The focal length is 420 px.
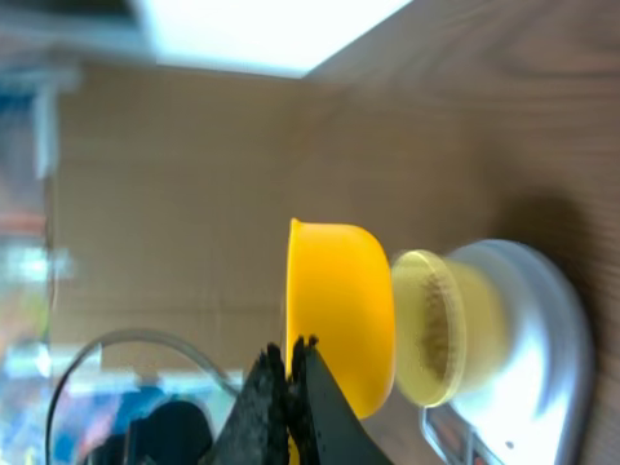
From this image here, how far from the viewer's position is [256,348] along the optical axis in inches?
46.06

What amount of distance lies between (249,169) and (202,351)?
1.692 feet

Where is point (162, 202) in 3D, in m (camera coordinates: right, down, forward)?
(-0.373, -0.076, 1.029)

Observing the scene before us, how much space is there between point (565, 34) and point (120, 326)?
1.088 meters

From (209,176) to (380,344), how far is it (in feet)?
3.238

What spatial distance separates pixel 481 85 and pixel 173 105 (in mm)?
776

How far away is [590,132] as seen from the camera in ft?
0.982

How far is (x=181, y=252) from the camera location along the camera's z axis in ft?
3.499

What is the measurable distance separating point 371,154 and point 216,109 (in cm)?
52.5

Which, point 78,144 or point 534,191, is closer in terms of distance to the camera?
point 534,191

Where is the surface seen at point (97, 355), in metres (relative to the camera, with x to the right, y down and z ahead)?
(-0.566, 0.329, 1.070)

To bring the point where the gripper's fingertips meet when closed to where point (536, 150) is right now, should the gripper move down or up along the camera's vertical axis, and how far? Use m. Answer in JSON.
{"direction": "up", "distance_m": 0.099}

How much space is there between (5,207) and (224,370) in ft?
2.287

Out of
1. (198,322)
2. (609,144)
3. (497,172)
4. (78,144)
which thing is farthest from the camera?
(198,322)

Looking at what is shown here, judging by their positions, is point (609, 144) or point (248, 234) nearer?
point (609, 144)

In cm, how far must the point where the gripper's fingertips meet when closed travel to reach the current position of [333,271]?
3.5

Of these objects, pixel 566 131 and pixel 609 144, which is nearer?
pixel 609 144

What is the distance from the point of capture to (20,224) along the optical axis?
0.957 meters

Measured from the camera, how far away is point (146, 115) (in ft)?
3.205

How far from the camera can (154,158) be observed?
1002 millimetres

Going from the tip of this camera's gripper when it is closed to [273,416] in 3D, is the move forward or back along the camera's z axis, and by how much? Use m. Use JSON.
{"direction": "back", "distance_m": 0.026}

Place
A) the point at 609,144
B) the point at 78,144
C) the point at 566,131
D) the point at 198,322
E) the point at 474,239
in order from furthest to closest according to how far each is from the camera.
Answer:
the point at 198,322 > the point at 78,144 > the point at 474,239 > the point at 566,131 > the point at 609,144

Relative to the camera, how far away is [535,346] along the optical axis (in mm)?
289

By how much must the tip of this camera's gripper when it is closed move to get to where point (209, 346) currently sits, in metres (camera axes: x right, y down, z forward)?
(-0.269, 0.281, 1.044)

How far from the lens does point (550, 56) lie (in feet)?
1.096

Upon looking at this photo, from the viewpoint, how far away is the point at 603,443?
28.2 centimetres

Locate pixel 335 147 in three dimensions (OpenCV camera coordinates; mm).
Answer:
(46, -161, 803)
